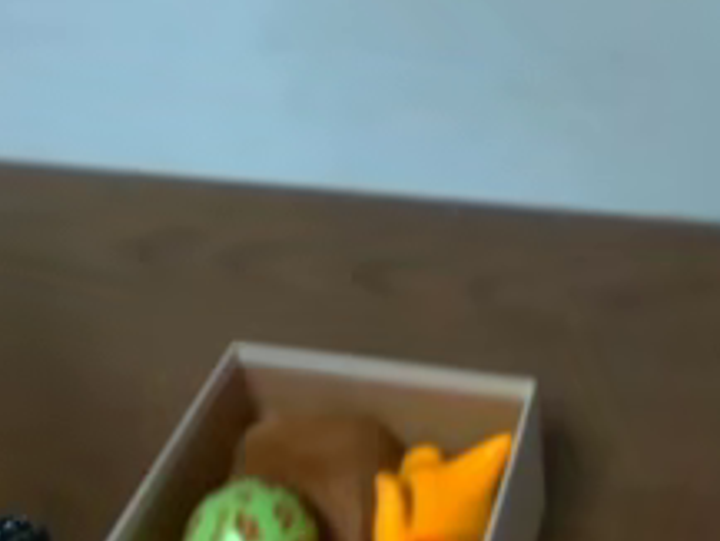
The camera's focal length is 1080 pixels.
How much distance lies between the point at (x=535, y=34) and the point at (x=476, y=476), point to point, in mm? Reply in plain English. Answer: Going straight from the point at (x=535, y=34) to the point at (x=476, y=476) covers 352 millimeters.
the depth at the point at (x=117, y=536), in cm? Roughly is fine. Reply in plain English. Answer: From the lens, the point at (x=117, y=536) is about 57 centimeters away.
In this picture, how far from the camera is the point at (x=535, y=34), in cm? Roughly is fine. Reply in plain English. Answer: The point at (x=535, y=34) is at a depth of 79 centimeters.
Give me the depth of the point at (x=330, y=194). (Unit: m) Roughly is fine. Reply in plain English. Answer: The z-distance from the camera to the point at (x=330, y=194) is 0.96 meters.
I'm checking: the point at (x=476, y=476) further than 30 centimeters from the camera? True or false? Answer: true
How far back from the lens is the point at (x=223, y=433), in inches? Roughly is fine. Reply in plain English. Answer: The range from the camera to the point at (x=223, y=433) is 25 inches.
